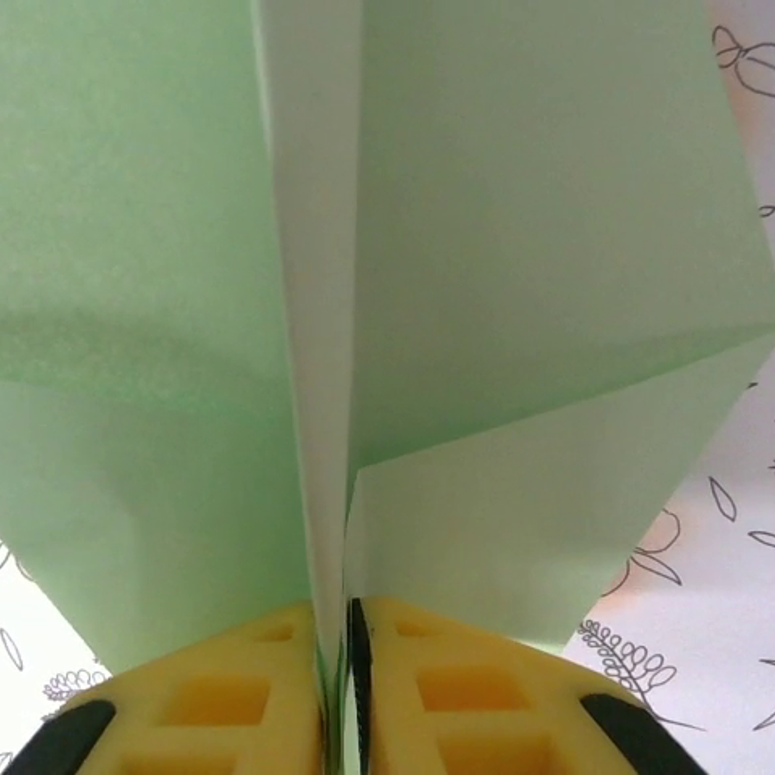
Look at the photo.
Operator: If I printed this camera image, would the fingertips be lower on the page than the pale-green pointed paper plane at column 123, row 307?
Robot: Yes.
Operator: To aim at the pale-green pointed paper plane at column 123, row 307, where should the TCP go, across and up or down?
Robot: In the plane at right angles to the fingers, the tool must move to align with the pale-green pointed paper plane at column 123, row 307 by 2.6 cm to the left and 4.9 cm up.
